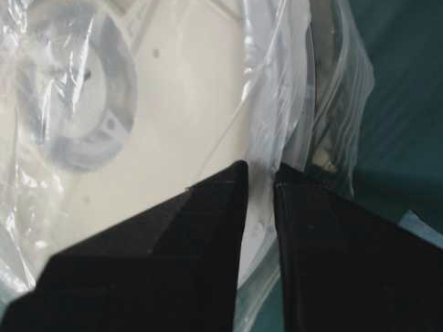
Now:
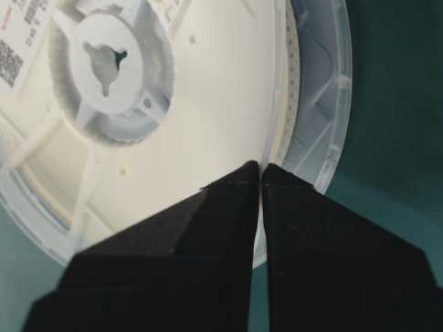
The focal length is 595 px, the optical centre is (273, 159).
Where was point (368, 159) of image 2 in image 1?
out of view
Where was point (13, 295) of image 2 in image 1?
out of view
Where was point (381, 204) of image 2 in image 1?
out of view
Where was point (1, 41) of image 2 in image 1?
out of view
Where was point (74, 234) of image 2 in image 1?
out of view
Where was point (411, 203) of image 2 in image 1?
out of view
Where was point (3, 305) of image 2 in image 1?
out of view
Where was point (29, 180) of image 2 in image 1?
out of view
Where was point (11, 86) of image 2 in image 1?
out of view
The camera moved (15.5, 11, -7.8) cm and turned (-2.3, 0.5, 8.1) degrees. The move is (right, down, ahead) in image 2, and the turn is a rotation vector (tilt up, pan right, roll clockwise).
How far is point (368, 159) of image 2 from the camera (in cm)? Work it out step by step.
In image 1: out of view, so can't triangulate
Depth ≈ 17.1 cm
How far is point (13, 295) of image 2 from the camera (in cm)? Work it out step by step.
In image 1: out of view, so can't triangulate
Depth ≈ 28.0 cm
